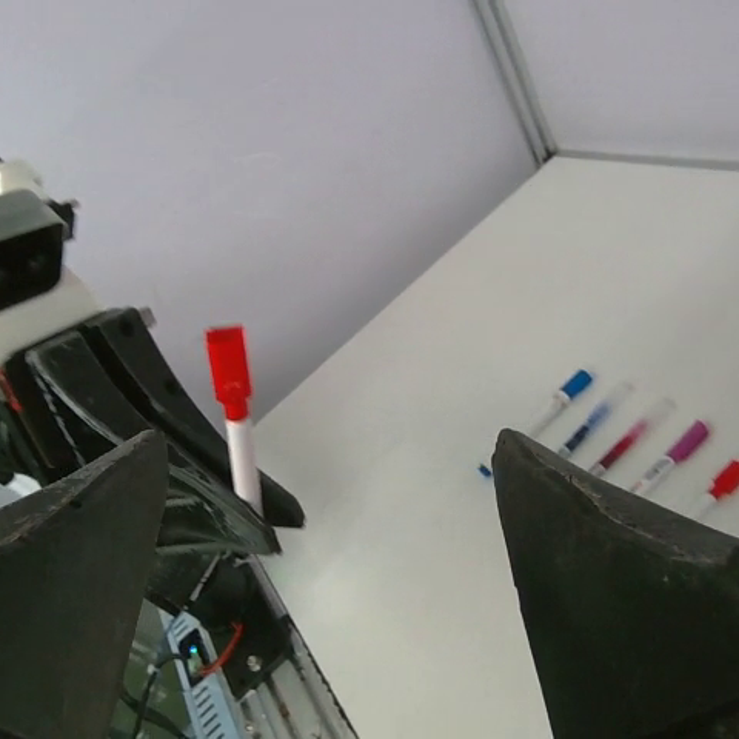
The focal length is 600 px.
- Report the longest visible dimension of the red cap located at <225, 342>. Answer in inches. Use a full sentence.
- The estimated length of the red cap located at <225, 342> is 1.3in.
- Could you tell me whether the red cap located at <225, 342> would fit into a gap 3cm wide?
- yes
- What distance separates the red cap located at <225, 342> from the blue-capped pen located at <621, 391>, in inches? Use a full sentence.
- The red cap located at <225, 342> and the blue-capped pen located at <621, 391> sit about 18.8in from each other.
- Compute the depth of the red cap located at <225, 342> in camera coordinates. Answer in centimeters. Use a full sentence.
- The red cap located at <225, 342> appears at a camera distance of 19.8cm.
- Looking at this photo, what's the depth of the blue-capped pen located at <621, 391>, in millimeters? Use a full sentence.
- Looking through the camera, the blue-capped pen located at <621, 391> is about 564mm away.
